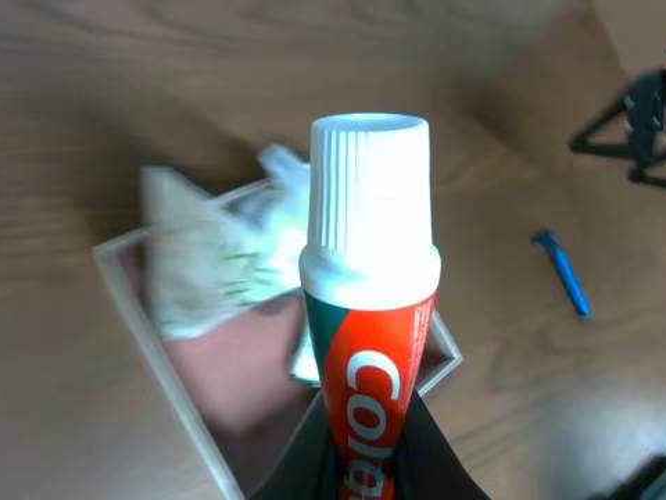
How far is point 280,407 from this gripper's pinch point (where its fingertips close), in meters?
0.295

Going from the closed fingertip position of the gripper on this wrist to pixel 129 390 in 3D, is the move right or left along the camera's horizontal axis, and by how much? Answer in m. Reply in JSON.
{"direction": "left", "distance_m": 0.153}

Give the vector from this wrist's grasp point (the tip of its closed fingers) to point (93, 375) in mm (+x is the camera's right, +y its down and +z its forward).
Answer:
(-176, 56, 235)

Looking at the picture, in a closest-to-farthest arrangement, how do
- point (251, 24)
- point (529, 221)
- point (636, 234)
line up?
point (251, 24) → point (529, 221) → point (636, 234)

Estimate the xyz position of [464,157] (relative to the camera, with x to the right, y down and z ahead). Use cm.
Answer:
(16.3, -11.4, 55.1)

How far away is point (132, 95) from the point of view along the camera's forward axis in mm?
406

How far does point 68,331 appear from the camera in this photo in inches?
13.10

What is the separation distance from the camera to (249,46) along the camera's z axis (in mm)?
471

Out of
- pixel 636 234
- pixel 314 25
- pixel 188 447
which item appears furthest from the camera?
pixel 636 234

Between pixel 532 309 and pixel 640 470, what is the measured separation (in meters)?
0.230

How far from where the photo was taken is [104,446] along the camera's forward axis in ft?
1.049

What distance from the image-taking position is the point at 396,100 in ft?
1.751

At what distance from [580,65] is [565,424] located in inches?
22.64

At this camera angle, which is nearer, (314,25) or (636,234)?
(314,25)

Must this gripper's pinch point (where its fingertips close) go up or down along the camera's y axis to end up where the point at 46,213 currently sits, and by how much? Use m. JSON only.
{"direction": "up", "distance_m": 0.062}

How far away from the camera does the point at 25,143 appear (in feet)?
1.181

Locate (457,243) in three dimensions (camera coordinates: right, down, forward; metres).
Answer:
(0.141, -0.007, 0.504)

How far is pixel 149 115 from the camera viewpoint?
40.6 cm

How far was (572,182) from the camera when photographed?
0.623 meters

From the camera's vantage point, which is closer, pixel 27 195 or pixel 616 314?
pixel 27 195

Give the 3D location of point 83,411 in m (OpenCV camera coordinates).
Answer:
(-0.174, 0.113, 0.322)

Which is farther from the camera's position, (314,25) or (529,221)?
(529,221)

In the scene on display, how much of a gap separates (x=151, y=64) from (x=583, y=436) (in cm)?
59.4

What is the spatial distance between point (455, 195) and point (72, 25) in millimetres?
415

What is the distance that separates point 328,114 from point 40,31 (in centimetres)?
26.4

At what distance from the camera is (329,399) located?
0.069 meters

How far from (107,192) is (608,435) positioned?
1.918ft
